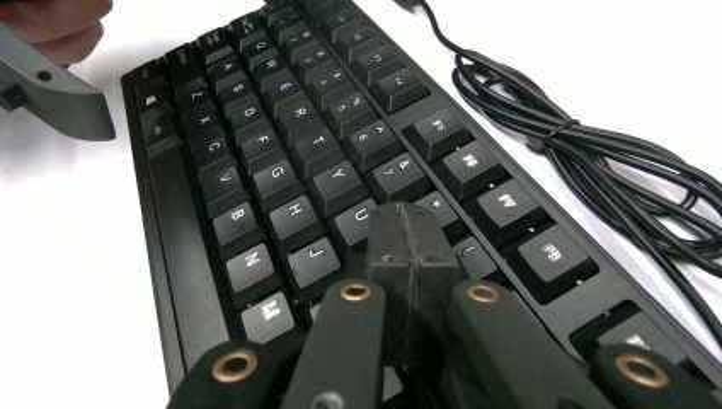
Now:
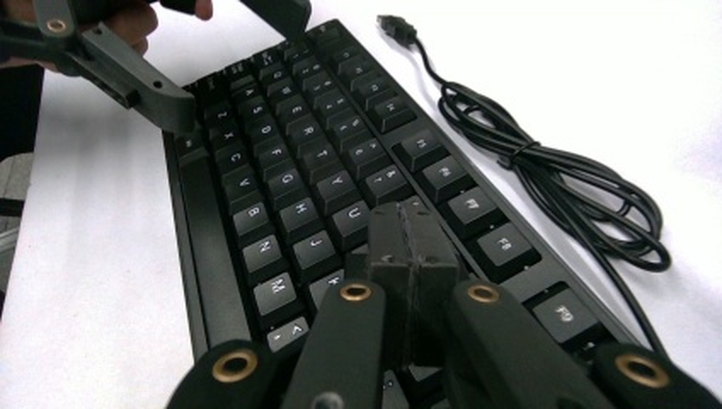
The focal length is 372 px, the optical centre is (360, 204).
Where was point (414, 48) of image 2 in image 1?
[419, 11]
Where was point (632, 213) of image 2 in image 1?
[699, 206]
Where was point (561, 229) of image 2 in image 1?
[610, 227]
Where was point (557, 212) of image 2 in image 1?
[606, 206]
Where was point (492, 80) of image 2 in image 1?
[513, 47]
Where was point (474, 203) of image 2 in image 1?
[510, 200]
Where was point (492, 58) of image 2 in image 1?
[511, 21]
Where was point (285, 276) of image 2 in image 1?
[279, 297]
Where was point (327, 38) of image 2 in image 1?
[318, 0]
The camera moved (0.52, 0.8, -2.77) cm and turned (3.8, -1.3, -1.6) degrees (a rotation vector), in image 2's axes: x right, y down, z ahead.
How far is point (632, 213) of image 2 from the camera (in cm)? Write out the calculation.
Same point in image 1: (699, 206)
Lens distortion: small
With the camera's turn undone = (699, 206) rotated by (-3.8, 1.3, 1.6) degrees = (715, 241)
Shift in x = 715 − 632 = 83 px
Pixels from centre = 715 − 360 = 355 px
Depth = (focal length × move right − pixels from centre × move ahead) ÷ shift = (372 × 0.52 − 355 × (-2.77)) ÷ 83 = (193.44 − (-983.35)) ÷ 83 = 1176.79 ÷ 83 = 14.2 cm
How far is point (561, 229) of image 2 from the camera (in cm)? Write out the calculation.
Same point in image 1: (610, 227)
Lens distortion: small
With the camera's turn undone = (610, 227) rotated by (-3.8, 1.3, 1.6) degrees = (623, 260)
Shift in x = 623 − 561 = 62 px
Pixels from centre = 623 − 360 = 263 px
Depth = (focal length × move right − pixels from centre × move ahead) ÷ shift = (372 × 0.52 − 263 × (-2.77)) ÷ 62 = (193.44 − (-728.51)) ÷ 62 = 921.95 ÷ 62 = 14.9 cm
